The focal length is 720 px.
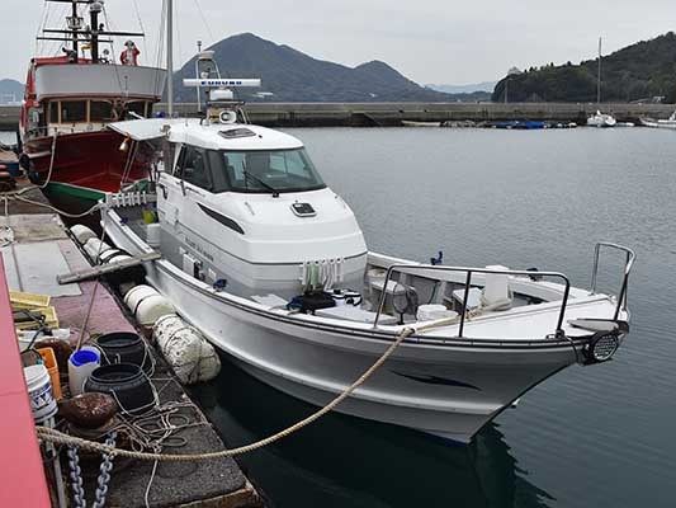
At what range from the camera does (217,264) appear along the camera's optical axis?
9.89 meters

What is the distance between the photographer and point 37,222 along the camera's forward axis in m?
14.4

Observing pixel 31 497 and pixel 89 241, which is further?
pixel 89 241

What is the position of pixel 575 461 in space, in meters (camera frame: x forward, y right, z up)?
(8.01, 2.64, -2.31)

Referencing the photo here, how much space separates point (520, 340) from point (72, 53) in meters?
19.8

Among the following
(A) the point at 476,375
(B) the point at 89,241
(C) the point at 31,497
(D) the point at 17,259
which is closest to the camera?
(C) the point at 31,497

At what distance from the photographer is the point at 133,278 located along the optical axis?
11.7m

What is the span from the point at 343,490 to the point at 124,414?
2.61 meters

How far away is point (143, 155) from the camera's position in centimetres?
1434

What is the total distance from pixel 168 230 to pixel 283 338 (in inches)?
176

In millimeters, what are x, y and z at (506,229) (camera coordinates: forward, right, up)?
(21652, 5072, 743)

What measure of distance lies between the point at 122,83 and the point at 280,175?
13047 mm

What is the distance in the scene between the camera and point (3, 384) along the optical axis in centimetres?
400

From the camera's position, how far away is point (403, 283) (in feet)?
32.0

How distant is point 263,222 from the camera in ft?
29.4

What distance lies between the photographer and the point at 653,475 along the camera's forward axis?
25.3 ft

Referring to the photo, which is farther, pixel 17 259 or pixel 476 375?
pixel 17 259

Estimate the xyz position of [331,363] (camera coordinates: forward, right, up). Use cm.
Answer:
(783, -7, -119)

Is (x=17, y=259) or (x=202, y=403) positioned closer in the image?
(x=202, y=403)

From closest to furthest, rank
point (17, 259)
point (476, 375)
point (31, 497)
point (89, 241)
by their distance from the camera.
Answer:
point (31, 497), point (476, 375), point (17, 259), point (89, 241)

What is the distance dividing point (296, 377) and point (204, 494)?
3.19 metres

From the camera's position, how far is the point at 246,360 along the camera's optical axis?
892cm

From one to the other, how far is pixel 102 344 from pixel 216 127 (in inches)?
189
